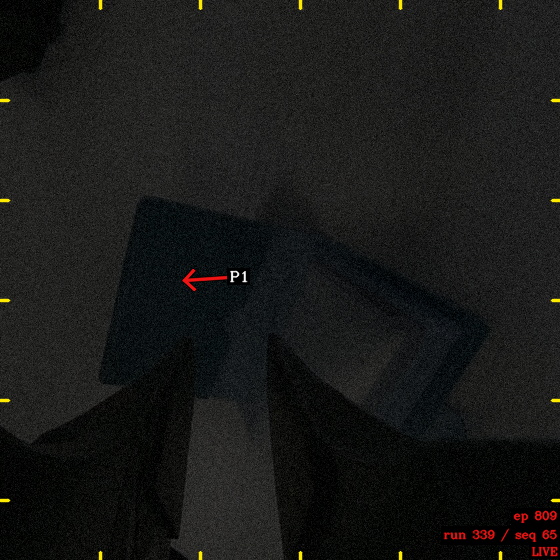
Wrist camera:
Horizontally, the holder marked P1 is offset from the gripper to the left.
